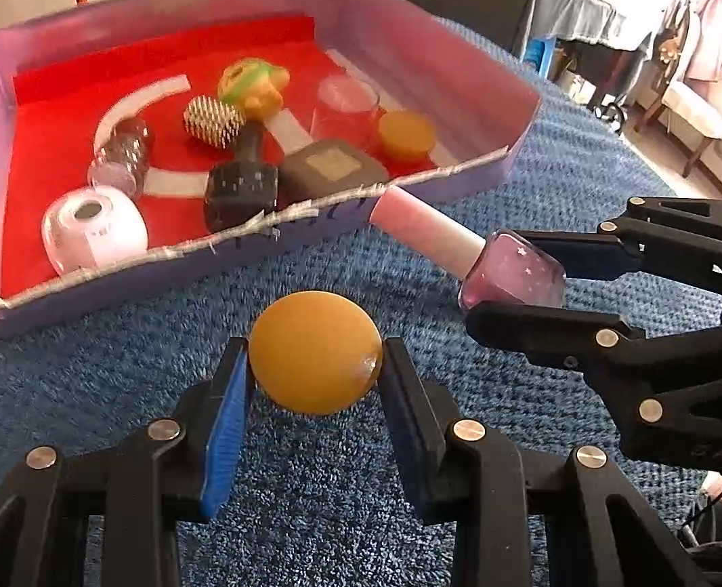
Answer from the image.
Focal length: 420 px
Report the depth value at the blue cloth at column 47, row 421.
12.3 cm.
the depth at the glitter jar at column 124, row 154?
17.7 cm.
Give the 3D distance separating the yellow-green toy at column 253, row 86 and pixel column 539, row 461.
23.5 cm.
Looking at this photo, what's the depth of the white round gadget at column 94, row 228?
14.2 cm.
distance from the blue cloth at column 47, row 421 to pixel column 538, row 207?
29.0 cm.
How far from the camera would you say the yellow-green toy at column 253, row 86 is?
22.0 cm.
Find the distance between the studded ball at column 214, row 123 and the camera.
21.2 cm.
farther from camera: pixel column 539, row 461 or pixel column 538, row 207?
Pixel column 538, row 207.
